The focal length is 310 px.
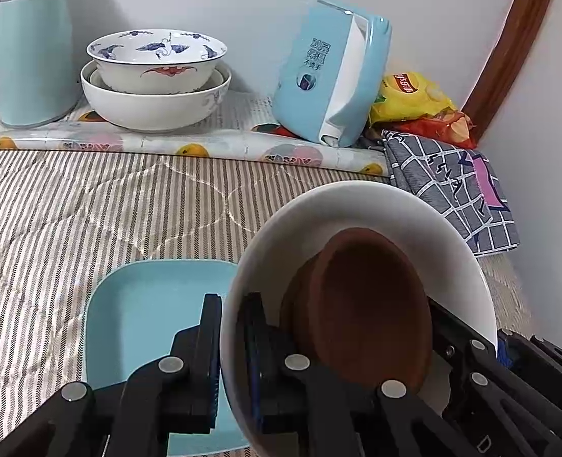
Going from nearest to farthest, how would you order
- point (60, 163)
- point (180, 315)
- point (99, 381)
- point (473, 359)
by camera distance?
1. point (473, 359)
2. point (99, 381)
3. point (180, 315)
4. point (60, 163)

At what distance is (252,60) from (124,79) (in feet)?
0.82

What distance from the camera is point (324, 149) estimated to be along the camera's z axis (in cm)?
39.6

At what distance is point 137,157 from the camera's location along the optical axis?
1.083 ft

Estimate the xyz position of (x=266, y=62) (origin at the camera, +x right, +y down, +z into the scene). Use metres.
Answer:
(-0.015, -0.277, 0.472)

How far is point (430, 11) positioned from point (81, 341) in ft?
2.32

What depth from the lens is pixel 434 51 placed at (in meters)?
0.51

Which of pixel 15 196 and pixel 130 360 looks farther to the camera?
pixel 15 196

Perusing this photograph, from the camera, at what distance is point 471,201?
43.4cm

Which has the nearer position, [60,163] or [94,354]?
[94,354]

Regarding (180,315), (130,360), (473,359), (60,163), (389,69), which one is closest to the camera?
(473,359)

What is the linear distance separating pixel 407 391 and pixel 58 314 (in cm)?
25.1

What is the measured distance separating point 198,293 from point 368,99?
0.27 m

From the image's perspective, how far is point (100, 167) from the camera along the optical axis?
30.6cm

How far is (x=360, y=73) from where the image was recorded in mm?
312

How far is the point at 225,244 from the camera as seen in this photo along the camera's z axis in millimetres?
297

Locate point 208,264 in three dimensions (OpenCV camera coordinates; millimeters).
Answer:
(-55, 28, 237)

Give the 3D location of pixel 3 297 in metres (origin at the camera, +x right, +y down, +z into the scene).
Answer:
(-0.233, 0.063, 0.185)

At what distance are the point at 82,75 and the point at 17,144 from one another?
11.8 centimetres

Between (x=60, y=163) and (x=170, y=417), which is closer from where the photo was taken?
(x=170, y=417)

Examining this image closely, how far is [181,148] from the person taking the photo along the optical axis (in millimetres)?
338

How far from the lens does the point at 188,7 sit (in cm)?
36.8
